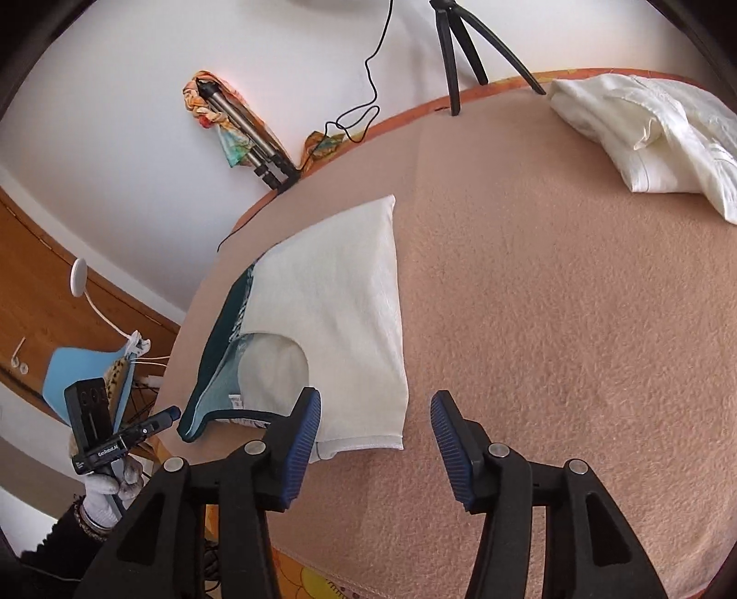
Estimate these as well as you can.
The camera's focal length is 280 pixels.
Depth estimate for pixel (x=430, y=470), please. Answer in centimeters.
Close to 13.6 cm.

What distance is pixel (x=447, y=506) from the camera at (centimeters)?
Its depth is about 12.0 cm.

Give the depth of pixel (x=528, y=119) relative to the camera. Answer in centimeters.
20.8 cm from the camera.

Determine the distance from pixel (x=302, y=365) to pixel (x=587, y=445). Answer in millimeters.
~175 mm

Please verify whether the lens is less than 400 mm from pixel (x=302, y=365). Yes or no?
yes

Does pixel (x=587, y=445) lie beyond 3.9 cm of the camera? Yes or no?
yes

